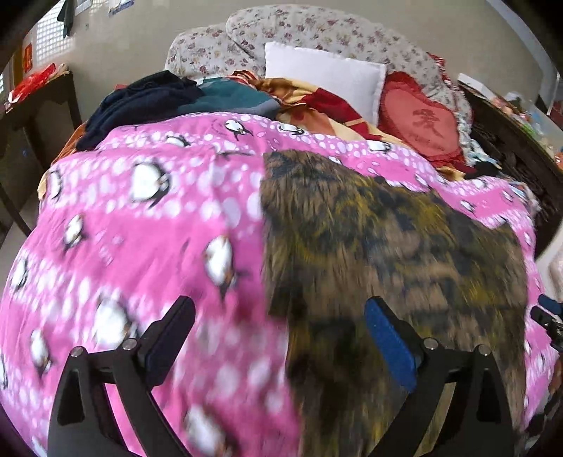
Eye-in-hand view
The red heart cushion @ 422,123 has a depth from the camera of 22 inches.
Straight-line distance, the white pillow @ 324,77 to the red heart cushion @ 422,123: 14 inches.
The spot at pixel 175,249 has a depth from the camera of 7 inches.
In terms of distance to the camera, between the pink penguin-print blanket @ 140,229 and the spot at pixel 304,372 the larger belongs to the pink penguin-print blanket @ 140,229.
The spot at pixel 326,132 has a depth from the camera of 19 inches.
The estimated depth of the white pillow @ 324,77 from the camera is 20 inches.
